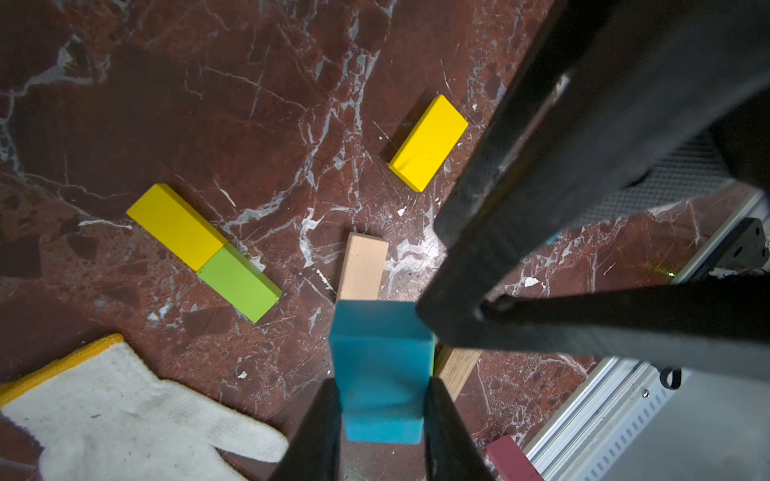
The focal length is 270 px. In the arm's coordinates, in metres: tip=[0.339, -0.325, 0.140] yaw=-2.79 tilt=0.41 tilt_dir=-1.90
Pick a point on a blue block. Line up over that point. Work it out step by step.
Blue block: pixel (381, 339)
Spot straight below the gripper: (383, 391)
Error right in the image ≈ -0.006 m
Error up in the image ≈ 0.028 m
Image right, in the arm's axes = (cos(yaw), sin(yaw)) = (cos(-2.79), sin(-2.79)) = (-0.939, -0.344)
Image up, in the arm's axes = (-sin(yaw), cos(yaw)) = (0.344, -0.939)
Move = error right · image right + error up · image up = -0.006 · (-0.939, -0.344) + 0.028 · (0.344, -0.939) = (0.015, -0.024) m
New position = tip + move = (0.339, -0.325) + (0.015, -0.024) = (0.354, -0.349) m
Distance to move = √(0.015² + (-0.024)²) = 0.028 m
Already lined up (within 0.02 m)? 0.028 ≥ 0.02, so no
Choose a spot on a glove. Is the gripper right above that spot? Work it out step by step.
Glove: pixel (118, 425)
Spot straight below the gripper: (383, 391)
Error right in the image ≈ -0.155 m
Error up in the image ≈ -0.082 m
Image right, in the arm's axes = (cos(yaw), sin(yaw)) = (cos(-2.79), sin(-2.79)) = (-0.939, -0.344)
Image up, in the arm's axes = (-sin(yaw), cos(yaw)) = (0.344, -0.939)
Move = error right · image right + error up · image up = -0.155 · (-0.939, -0.344) + (-0.082) · (0.344, -0.939) = (0.117, 0.130) m
New position = tip + move = (0.339, -0.325) + (0.117, 0.130) = (0.456, -0.195) m
Distance to move = √(0.117² + 0.130²) = 0.175 m
Lined up (within 0.02 m)? 0.175 ≥ 0.02, so no
